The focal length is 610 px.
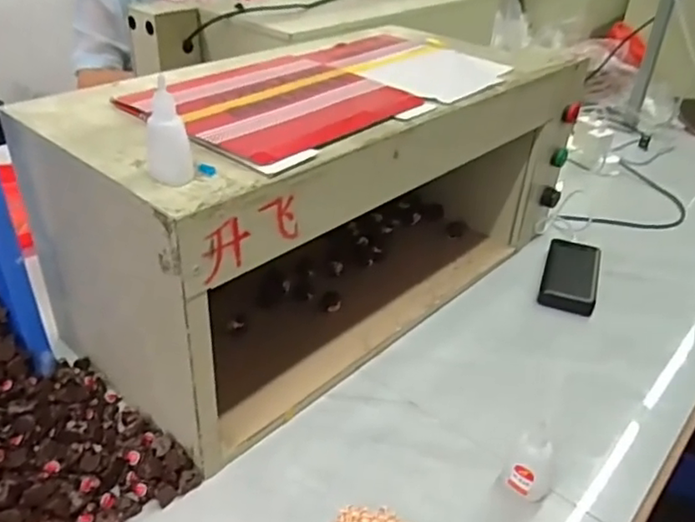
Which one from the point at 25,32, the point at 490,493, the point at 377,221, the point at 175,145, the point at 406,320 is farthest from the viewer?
the point at 25,32

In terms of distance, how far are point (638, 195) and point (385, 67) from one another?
62.8 cm

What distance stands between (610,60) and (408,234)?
839 millimetres

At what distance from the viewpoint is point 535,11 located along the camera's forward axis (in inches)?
64.45

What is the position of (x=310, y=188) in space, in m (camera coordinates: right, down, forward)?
(-0.031, -0.060, 0.507)

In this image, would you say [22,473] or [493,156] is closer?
[22,473]

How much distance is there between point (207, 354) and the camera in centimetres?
50.3

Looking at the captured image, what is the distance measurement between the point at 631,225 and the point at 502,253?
9.88 inches

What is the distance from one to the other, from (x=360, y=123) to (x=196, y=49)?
20.86 inches

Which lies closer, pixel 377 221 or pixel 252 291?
pixel 252 291

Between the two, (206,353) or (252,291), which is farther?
(252,291)

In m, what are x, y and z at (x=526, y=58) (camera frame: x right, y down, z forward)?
(0.235, -0.267, 0.803)

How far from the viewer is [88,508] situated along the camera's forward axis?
1.705ft

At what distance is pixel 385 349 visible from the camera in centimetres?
72.2

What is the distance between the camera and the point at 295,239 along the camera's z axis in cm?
52.4

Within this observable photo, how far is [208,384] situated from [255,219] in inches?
5.94

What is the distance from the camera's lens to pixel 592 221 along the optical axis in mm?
959

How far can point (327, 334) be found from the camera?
75.4 centimetres

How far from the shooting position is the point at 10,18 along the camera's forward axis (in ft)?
6.850

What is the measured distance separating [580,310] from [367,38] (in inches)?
18.48

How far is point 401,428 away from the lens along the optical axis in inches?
24.86

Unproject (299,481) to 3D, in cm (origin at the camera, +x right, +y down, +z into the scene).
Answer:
(-4.5, 20.8, 57.5)

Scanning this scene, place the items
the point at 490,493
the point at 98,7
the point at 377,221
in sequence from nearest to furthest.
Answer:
the point at 490,493, the point at 377,221, the point at 98,7
